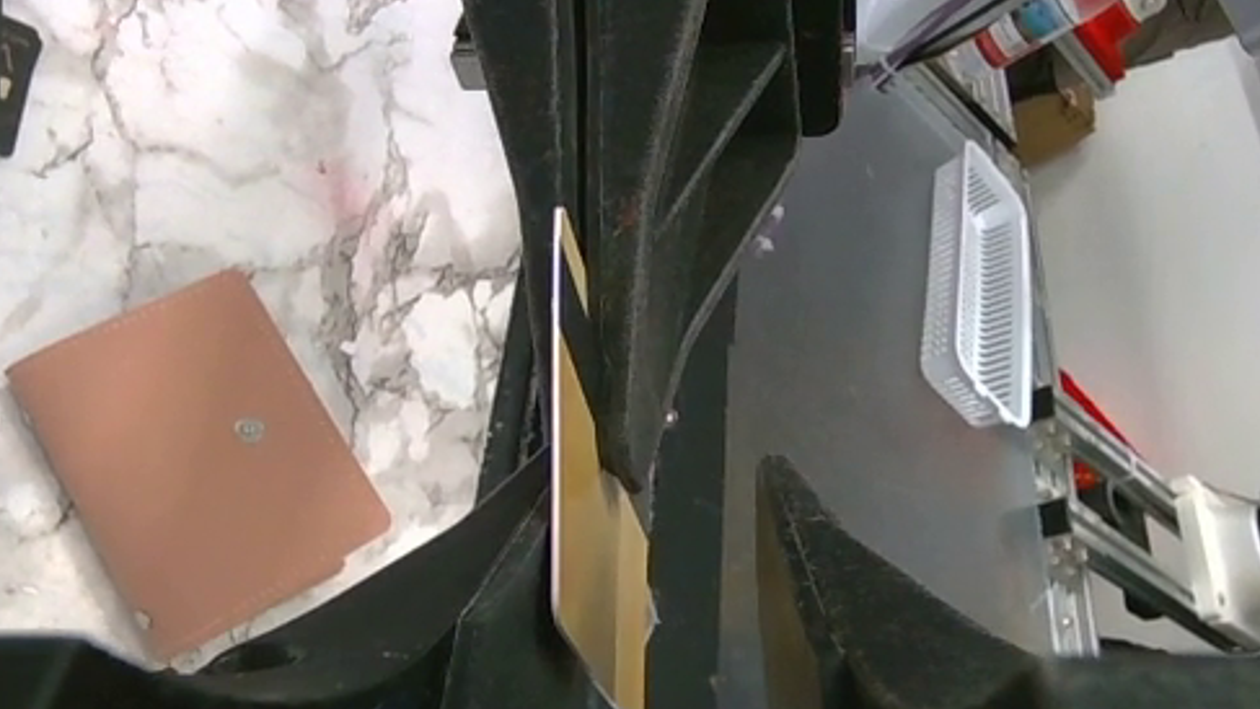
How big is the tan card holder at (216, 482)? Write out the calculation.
Physical span ≈ 10.5 cm
Edge pixels: (126, 314), (279, 602)
Span in the image = √((279 − 126)² + (602 − 314)²) = 326 px
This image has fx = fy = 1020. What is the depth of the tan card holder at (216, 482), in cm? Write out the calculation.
Depth = focal length × physical span ÷ span in the image = 1020 × 10.5 ÷ 326 = 32.9 cm
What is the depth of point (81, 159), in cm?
36.1
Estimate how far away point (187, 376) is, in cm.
32.7
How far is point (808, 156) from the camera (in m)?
0.77
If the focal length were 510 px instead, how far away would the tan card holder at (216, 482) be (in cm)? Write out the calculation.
Depth = focal length × physical span ÷ span in the image = 510 × 10.5 ÷ 326 = 16.4 cm
